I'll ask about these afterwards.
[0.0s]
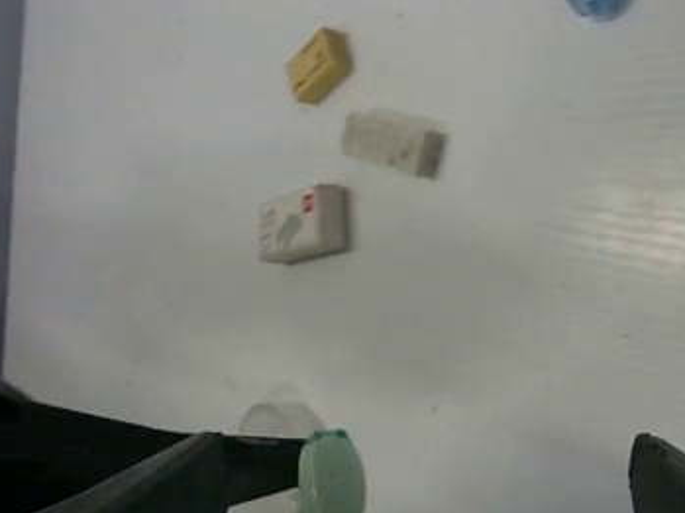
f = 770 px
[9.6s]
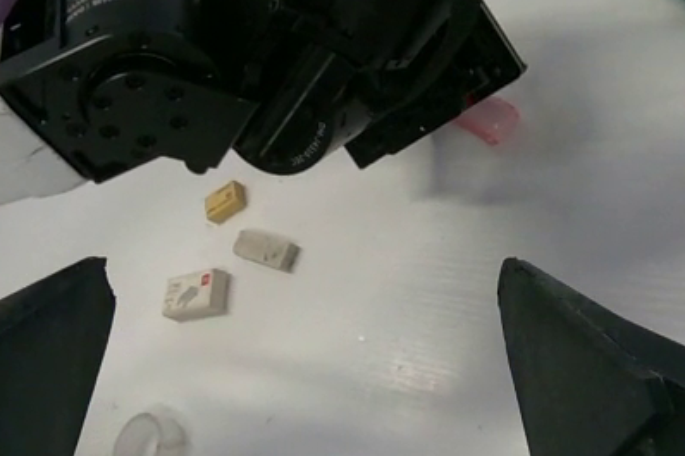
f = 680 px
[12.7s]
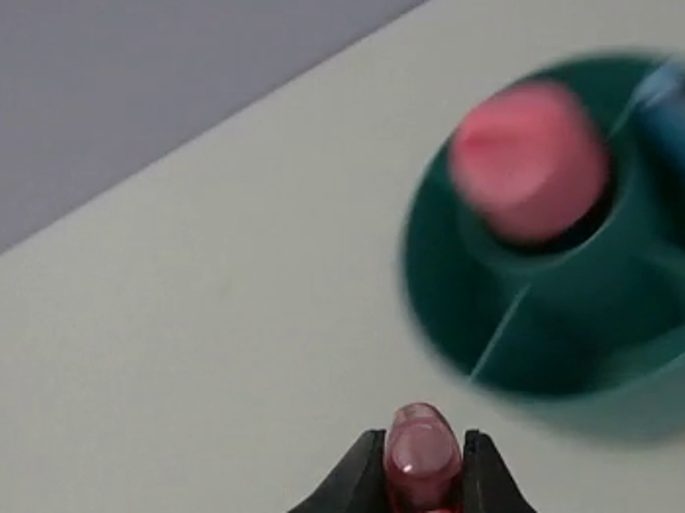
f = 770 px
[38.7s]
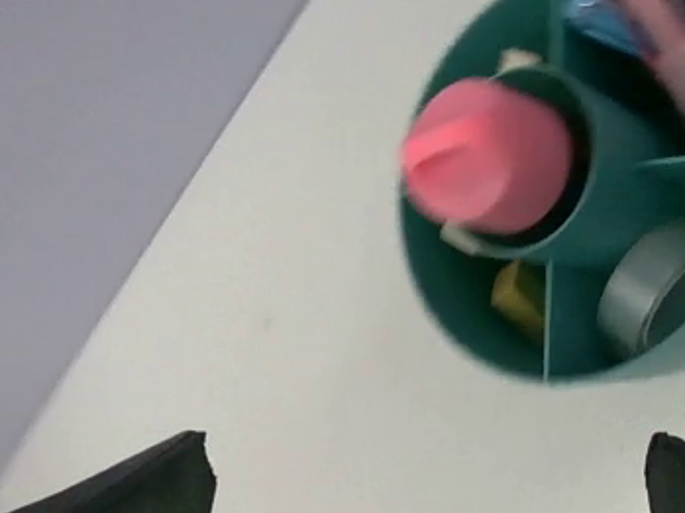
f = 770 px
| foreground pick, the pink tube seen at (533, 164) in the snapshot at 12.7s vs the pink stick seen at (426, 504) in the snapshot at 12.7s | pink stick |
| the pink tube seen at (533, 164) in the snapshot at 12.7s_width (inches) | 1.9 |
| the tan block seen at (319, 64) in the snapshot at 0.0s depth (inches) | 14.5 |
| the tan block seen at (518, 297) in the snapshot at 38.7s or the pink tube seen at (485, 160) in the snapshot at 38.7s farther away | tan block |
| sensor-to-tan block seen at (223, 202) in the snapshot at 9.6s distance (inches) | 21.0 |
